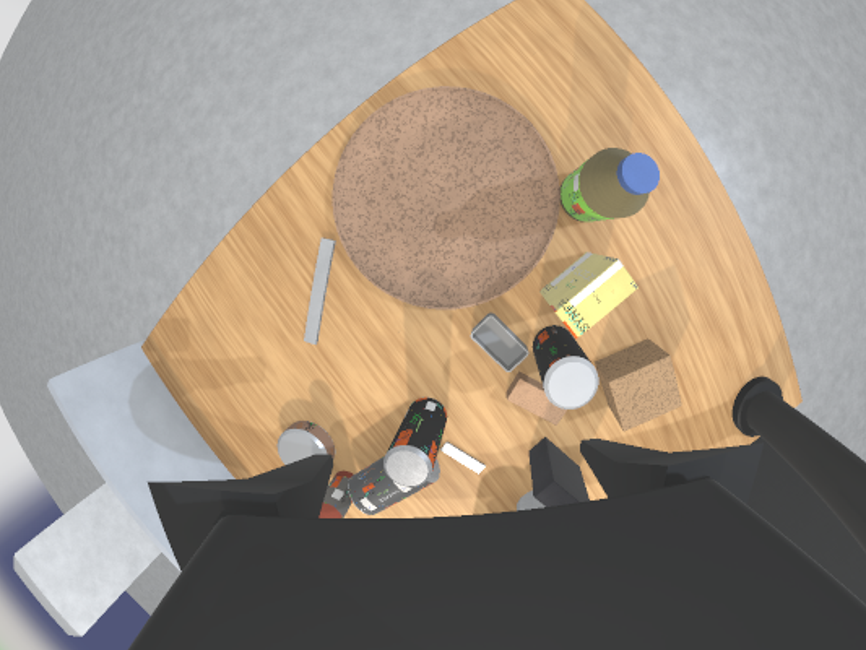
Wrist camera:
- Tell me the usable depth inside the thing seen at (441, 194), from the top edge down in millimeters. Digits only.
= 19
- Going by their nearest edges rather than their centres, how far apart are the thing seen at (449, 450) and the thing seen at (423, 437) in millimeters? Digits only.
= 21
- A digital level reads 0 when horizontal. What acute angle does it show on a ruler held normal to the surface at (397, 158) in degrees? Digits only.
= 90
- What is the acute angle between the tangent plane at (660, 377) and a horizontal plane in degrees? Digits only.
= 0
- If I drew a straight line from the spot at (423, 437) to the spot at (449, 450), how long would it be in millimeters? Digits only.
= 128
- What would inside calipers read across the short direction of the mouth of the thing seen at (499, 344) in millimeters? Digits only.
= 33
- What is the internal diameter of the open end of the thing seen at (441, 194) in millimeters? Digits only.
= 262
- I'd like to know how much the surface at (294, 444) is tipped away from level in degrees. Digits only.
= 0
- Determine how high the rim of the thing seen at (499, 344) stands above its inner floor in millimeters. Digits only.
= 19
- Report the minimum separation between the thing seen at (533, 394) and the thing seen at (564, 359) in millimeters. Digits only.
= 23
